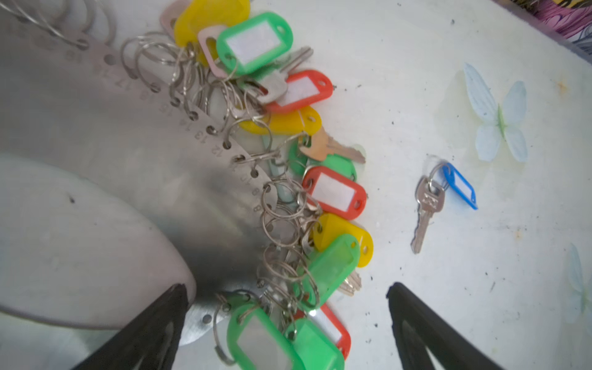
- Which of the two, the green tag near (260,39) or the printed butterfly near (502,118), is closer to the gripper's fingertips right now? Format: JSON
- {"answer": "green tag"}
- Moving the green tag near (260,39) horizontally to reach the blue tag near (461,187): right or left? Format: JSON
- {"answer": "right"}
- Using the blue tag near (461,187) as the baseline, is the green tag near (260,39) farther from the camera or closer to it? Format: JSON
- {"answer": "closer"}
